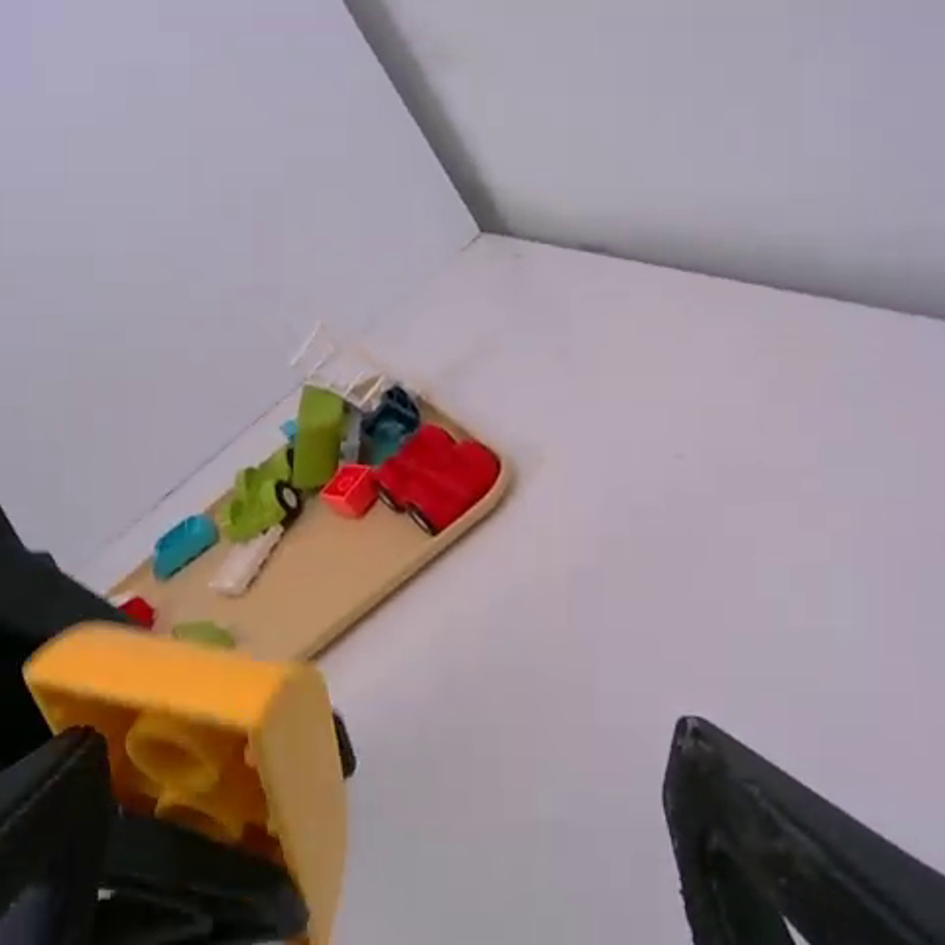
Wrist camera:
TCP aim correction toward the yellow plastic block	Left: 1.9cm; up: 0.4cm
